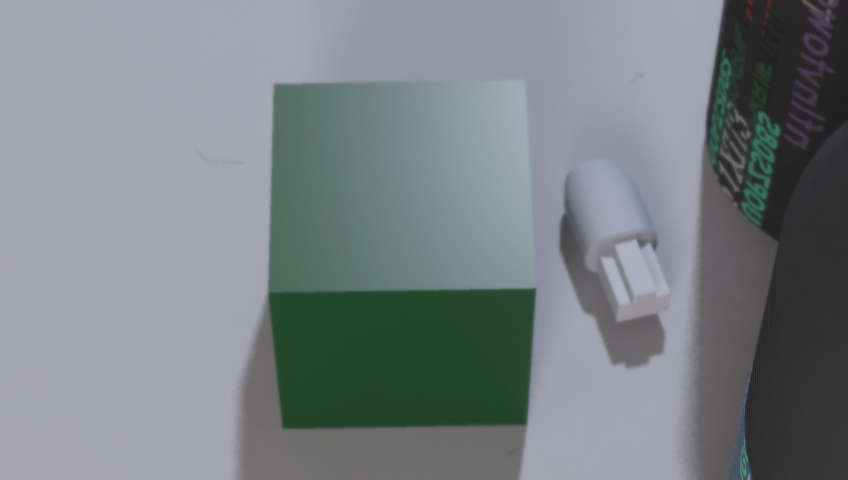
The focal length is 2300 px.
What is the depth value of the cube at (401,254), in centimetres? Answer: about 44.9 centimeters
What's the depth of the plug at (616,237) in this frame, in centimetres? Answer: about 49.8 centimeters
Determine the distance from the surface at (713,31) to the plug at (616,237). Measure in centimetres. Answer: about 7.7 centimeters
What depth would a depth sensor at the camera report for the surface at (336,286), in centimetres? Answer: about 44.5 centimeters
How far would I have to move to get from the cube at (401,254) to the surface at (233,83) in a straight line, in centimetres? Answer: about 10.8 centimeters
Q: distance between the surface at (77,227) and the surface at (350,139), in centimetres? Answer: about 8.3 centimeters
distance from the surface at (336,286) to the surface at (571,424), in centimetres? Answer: about 7.1 centimeters
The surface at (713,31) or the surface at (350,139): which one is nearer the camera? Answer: the surface at (350,139)
